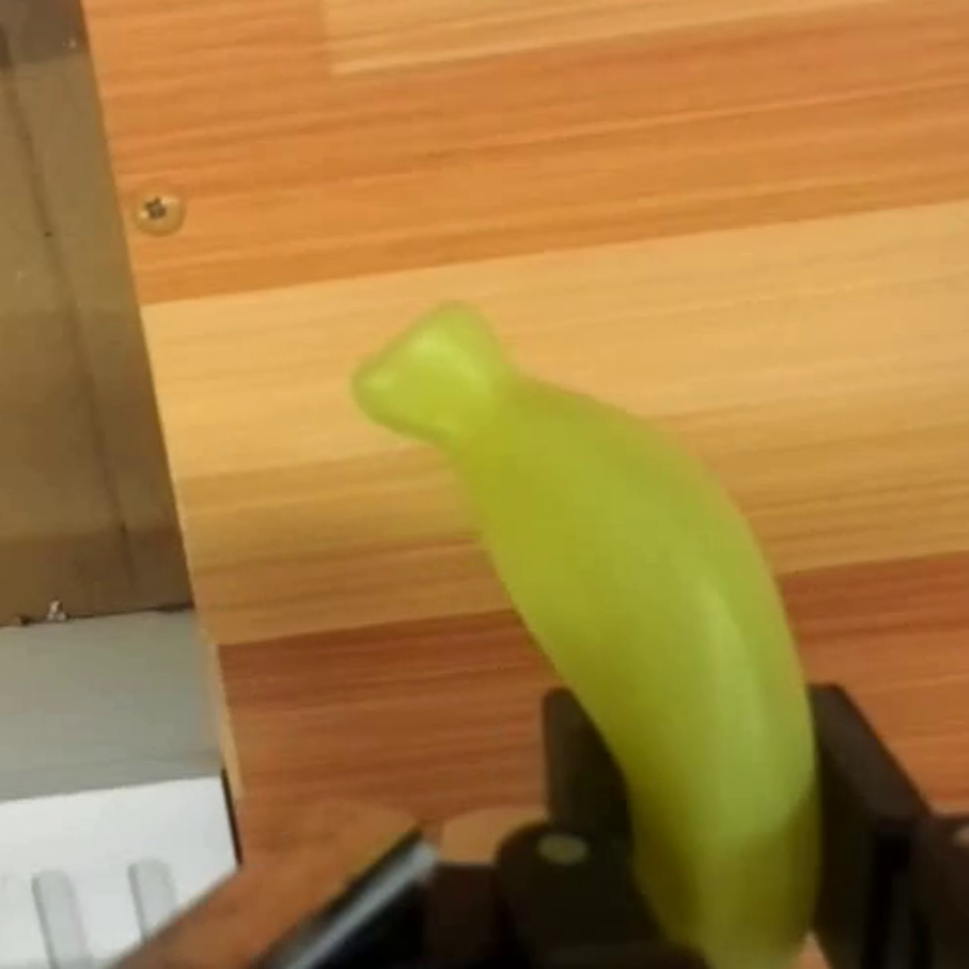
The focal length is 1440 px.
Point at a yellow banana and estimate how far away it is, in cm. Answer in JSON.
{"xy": [621, 547], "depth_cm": 15.1}
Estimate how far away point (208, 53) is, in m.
0.22
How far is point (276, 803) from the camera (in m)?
0.27
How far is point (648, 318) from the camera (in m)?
0.24
